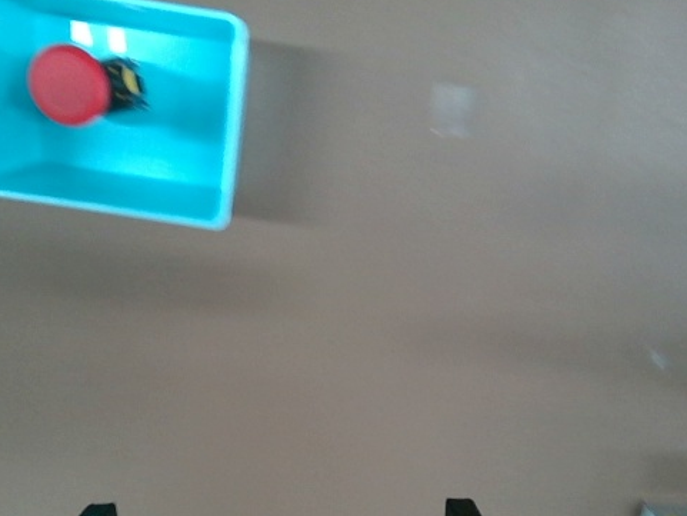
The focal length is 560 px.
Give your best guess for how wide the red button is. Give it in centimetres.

3.9

